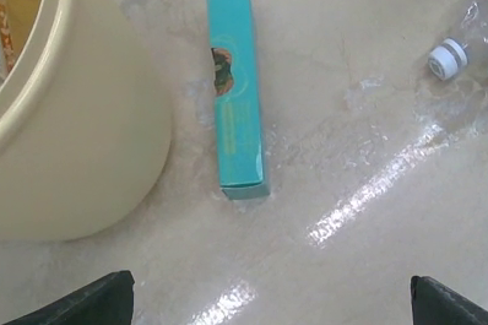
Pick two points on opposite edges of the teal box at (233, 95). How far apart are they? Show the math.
Physical size ~ 3.6 cm
Edges: (218, 97), (258, 93)
Size in the image = sqrt((258 - 218)**2 + (97 - 93)**2) = 40 px
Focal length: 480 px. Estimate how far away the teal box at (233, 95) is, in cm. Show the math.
Distance = focal length * physical size / size in the image = 480 * 3.6 / 40 = 43.2 cm
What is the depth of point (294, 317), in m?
0.433
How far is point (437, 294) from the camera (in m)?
0.123
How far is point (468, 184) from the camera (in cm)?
44.7
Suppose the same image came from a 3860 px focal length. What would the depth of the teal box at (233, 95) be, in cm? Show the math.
Distance = focal length * physical size / size in the image = 3860 * 3.6 / 40 = 347.4 cm
